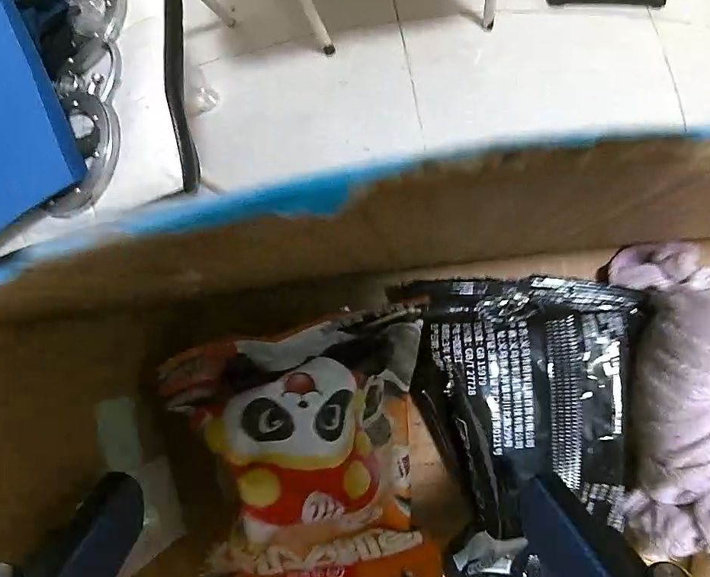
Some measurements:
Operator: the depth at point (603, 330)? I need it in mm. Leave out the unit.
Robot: 138
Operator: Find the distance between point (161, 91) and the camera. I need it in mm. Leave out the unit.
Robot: 454
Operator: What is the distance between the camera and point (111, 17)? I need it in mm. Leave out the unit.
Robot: 461
